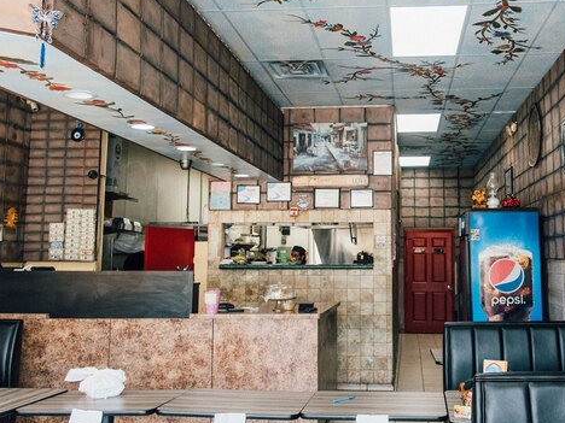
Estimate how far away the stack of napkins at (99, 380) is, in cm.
306.2
